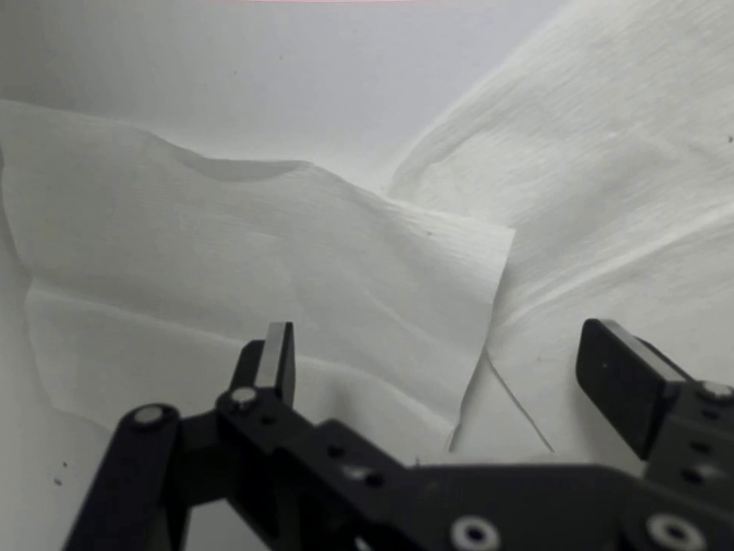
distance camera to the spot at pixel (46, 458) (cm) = 28.5
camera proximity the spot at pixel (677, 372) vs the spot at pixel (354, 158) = spot at pixel (677, 372)
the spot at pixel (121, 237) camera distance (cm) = 20.7
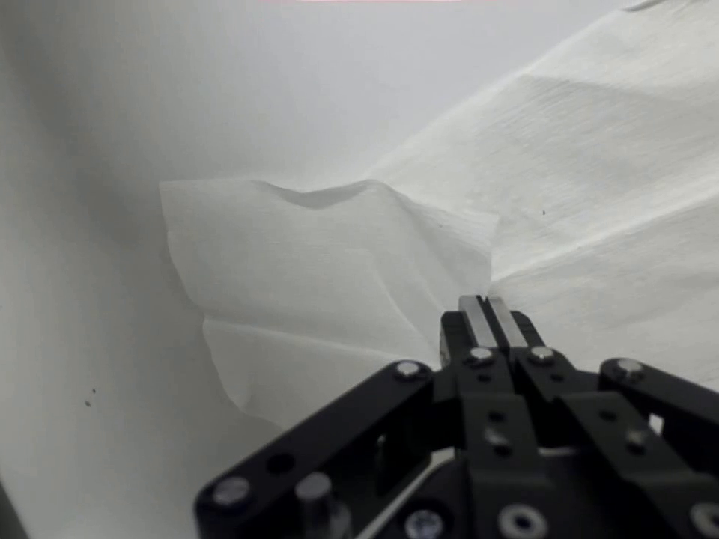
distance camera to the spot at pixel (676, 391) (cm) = 10.9
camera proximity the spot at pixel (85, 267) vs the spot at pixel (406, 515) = spot at pixel (406, 515)
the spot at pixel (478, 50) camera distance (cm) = 18.9
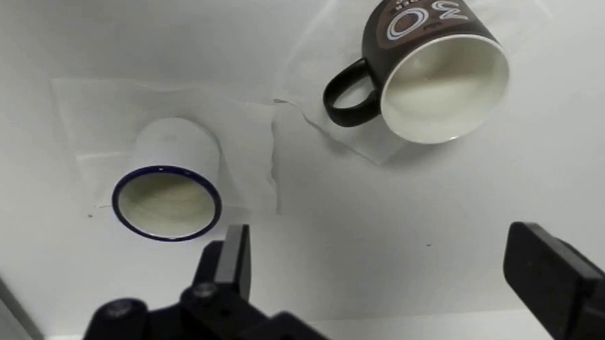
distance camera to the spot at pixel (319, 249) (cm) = 58.4
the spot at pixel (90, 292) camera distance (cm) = 60.9
